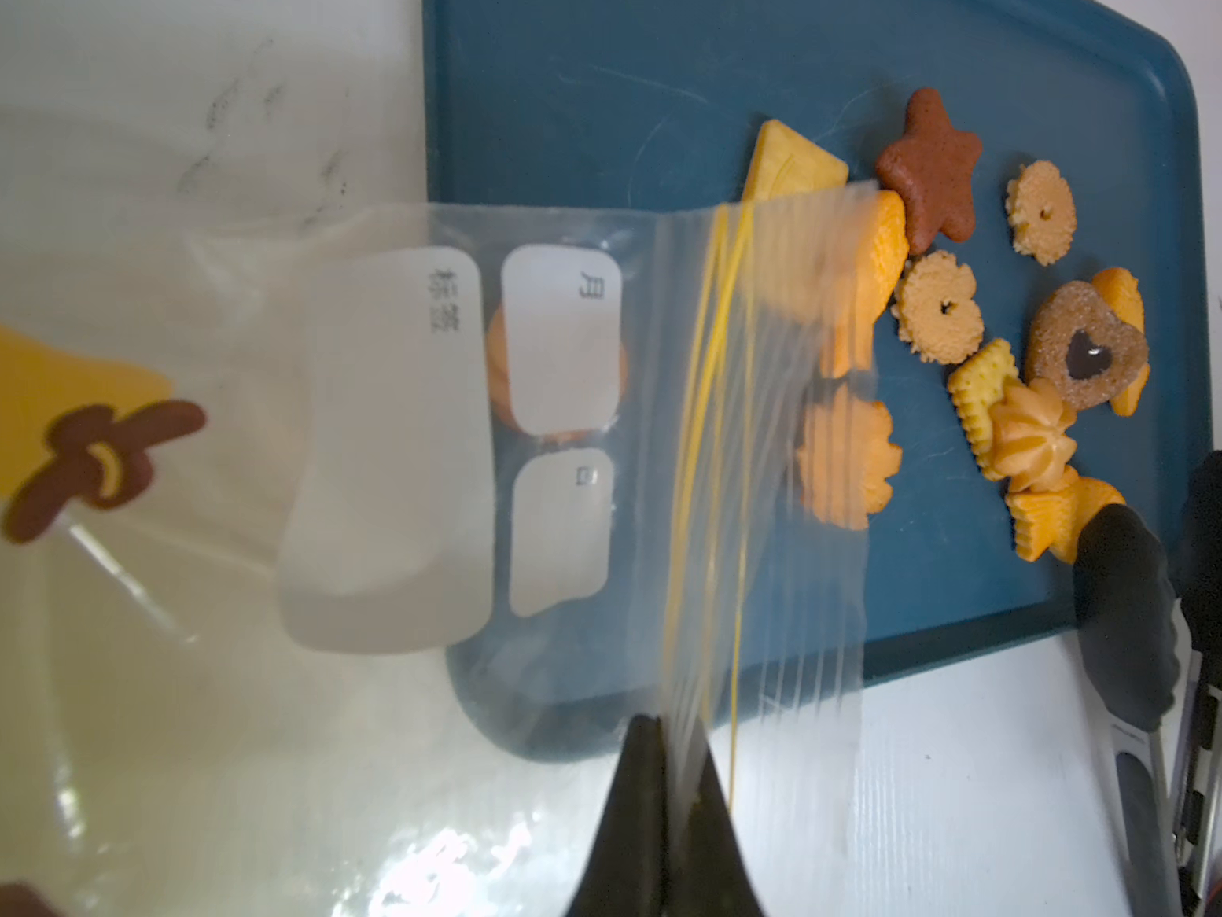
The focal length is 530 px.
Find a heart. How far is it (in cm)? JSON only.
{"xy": [1086, 349], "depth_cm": 21.9}
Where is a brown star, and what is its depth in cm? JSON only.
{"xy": [929, 162], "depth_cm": 18.6}
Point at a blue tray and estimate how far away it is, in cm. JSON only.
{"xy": [609, 86], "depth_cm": 15.9}
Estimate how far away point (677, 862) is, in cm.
6.5
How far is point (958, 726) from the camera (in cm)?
21.7
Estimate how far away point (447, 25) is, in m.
0.142
